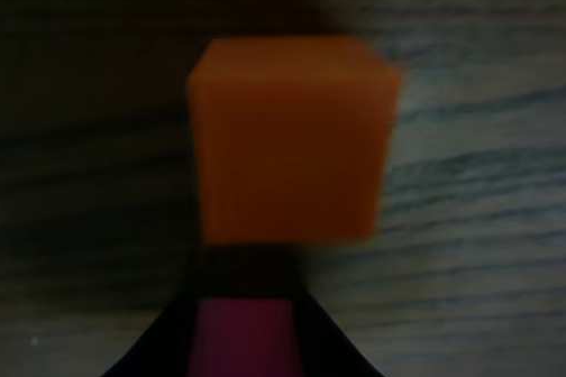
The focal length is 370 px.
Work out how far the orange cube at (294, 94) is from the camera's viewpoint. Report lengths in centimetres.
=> 4.6 cm.
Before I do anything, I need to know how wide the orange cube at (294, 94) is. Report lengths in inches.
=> 1.0 in.
